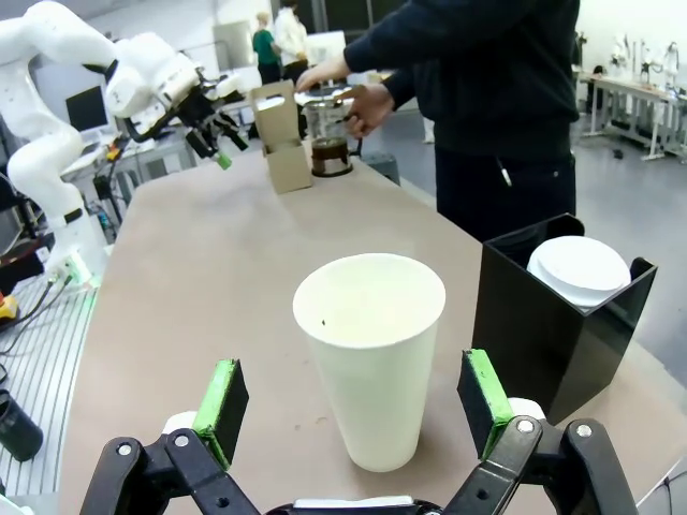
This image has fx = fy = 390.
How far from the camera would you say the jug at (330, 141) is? 85.9 cm
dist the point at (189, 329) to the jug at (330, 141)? 55.7 cm
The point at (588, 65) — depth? 483.0 cm
